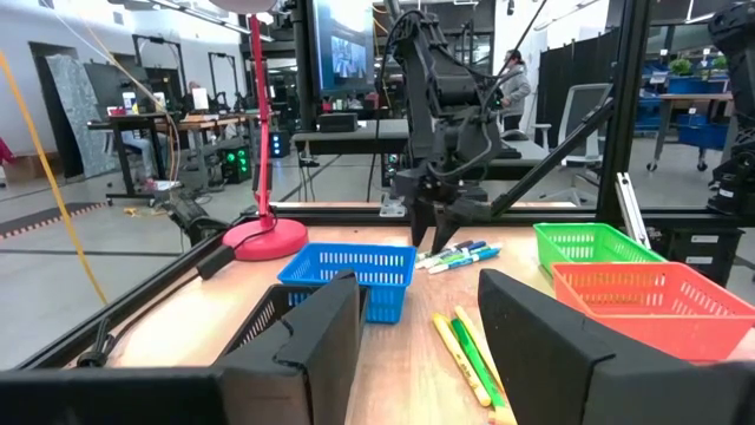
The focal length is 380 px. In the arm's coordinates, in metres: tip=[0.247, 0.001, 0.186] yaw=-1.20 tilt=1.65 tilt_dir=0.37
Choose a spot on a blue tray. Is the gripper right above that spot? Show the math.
Blue tray: at (381, 263)
Spot straight below the gripper: below the image
Gap right in the image ≈ -0.014 m
Gap up in the image ≈ 0.385 m
Image right, in the arm's axes = (cos(yaw), sin(yaw)) = (cos(-1.20), sin(-1.20)) = (0.362, -0.932)
Image up, in the arm's axes = (-sin(yaw), cos(yaw)) = (0.932, 0.362)
Move = gap right × image right + gap up × image up = -0.014 × (0.362, -0.932) + 0.385 × (0.932, 0.362) = (0.354, 0.152) m
Target = tip + move = (0.247, 0.001) + (0.354, 0.152) = (0.601, 0.153) m
Distance to move = √(0.354² + 0.152²) = 0.385 m
Lined up (within 0.02 m)? 0.385 ≥ 0.02, so no
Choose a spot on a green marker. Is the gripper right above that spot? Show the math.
Green marker: at (465, 341)
Spot straight below the gripper: below the image
Gap right in the image ≈ 0.072 m
Gap up in the image ≈ 0.247 m
Image right, in the arm's axes = (cos(yaw), sin(yaw)) = (cos(-1.20), sin(-1.20)) = (0.362, -0.932)
Image up, in the arm's axes = (-sin(yaw), cos(yaw)) = (0.932, 0.362)
Move = gap right × image right + gap up × image up = 0.072 × (0.362, -0.932) + 0.247 × (0.932, 0.362) = (0.256, 0.022) m
Target = tip + move = (0.247, 0.001) + (0.256, 0.022) = (0.503, 0.023) m
Distance to move = √(0.256² + 0.022²) = 0.257 m
Lined up (within 0.02 m)? 0.257 ≥ 0.02, so no
